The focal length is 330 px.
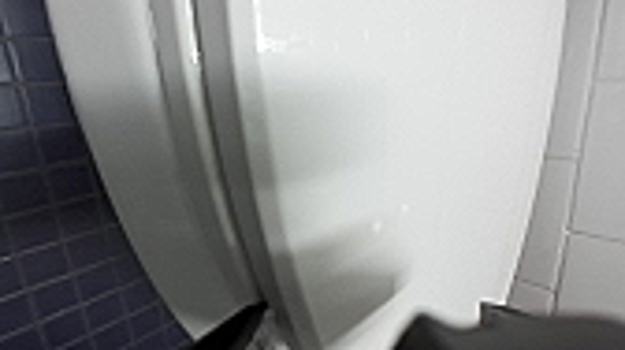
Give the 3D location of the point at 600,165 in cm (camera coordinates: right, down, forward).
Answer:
(29.2, -1.9, 33.1)

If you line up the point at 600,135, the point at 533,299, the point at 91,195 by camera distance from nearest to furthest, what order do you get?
the point at 600,135 < the point at 533,299 < the point at 91,195

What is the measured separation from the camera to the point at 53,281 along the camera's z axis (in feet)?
1.49

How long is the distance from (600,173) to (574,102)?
0.248 feet

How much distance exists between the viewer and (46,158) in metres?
0.43

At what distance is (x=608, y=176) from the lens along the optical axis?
32.9 cm

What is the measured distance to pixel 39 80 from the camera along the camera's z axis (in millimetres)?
412

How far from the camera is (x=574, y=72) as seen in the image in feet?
1.09

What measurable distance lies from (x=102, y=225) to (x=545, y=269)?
0.59m

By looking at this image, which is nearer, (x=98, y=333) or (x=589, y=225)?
(x=589, y=225)

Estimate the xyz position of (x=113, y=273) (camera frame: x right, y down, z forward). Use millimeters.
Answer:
(-297, 136, 508)

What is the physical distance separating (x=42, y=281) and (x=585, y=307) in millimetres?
666

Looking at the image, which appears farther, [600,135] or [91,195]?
[91,195]

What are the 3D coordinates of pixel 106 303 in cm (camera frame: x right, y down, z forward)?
(-30.8, 18.2, 50.7)

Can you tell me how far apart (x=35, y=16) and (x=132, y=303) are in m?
0.42

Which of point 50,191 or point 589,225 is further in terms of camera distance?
point 50,191

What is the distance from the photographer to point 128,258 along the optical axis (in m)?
0.52

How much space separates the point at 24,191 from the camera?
0.42 m

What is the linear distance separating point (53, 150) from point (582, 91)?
61.6cm

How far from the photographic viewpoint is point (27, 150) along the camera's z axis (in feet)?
1.36

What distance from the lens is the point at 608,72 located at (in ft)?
1.03

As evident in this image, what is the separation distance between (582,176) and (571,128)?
0.05m

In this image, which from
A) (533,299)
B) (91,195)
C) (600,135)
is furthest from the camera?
(91,195)
